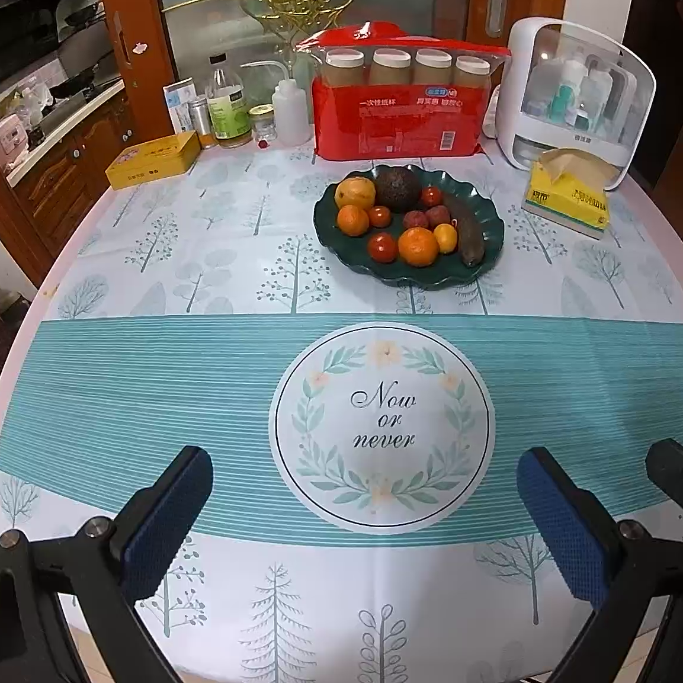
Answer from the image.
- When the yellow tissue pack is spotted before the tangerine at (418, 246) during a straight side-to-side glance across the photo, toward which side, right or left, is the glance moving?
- Left
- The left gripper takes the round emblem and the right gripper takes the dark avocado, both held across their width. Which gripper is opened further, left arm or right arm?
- Left arm
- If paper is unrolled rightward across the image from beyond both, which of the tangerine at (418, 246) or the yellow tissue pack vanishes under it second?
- The yellow tissue pack
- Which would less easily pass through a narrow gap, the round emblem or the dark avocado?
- The round emblem
